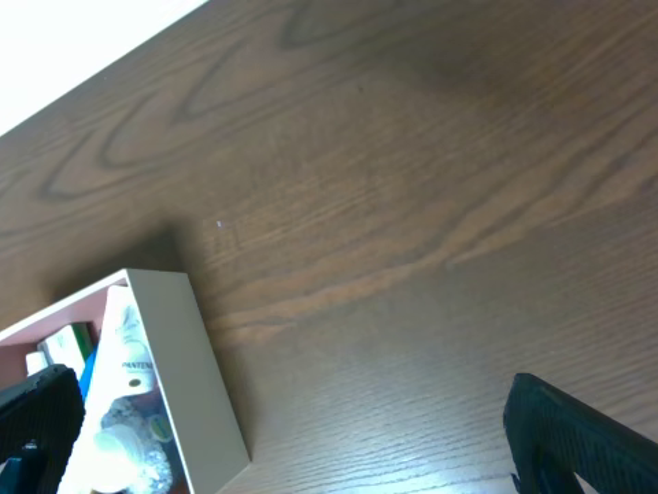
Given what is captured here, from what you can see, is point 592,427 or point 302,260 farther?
point 302,260

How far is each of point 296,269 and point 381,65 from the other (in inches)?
7.77

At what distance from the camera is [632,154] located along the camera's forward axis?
34.6 cm

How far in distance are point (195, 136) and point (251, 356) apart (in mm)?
227

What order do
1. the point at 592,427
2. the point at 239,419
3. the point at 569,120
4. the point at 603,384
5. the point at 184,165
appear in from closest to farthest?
the point at 592,427 < the point at 603,384 < the point at 569,120 < the point at 239,419 < the point at 184,165

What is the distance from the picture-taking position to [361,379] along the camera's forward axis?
0.379m

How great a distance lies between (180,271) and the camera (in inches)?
17.07

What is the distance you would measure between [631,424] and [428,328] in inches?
5.83

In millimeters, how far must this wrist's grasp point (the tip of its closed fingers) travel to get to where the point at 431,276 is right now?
294

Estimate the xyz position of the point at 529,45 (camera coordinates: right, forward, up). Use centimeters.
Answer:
(16.0, 37.1, 16.1)

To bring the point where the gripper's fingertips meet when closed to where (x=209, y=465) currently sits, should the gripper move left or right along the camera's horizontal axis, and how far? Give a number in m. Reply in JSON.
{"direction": "left", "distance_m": 0.084}

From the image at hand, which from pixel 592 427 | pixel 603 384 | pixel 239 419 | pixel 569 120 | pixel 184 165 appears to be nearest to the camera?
pixel 592 427

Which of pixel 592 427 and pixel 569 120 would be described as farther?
pixel 569 120

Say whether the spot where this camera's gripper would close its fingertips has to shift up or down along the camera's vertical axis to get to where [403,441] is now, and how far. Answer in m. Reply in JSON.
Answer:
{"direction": "down", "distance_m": 0.122}

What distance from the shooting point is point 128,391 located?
38.2 cm

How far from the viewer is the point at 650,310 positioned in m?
0.334

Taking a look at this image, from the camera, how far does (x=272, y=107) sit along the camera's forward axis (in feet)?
1.393

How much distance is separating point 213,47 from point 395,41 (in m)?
0.186

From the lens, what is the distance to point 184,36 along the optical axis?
1.506 ft

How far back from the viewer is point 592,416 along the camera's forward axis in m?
0.076

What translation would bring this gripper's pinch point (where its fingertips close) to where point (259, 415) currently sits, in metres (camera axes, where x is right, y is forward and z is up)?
(-0.054, 0.304, -0.118)

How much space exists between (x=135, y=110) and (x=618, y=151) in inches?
17.67

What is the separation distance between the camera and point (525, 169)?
0.363 meters

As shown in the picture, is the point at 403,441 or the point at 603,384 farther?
the point at 403,441

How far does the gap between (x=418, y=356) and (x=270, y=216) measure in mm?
179

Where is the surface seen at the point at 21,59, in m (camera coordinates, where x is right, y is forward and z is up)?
(-0.318, 0.427, 0.194)

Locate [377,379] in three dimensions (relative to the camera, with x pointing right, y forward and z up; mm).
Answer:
(40, 376, -110)
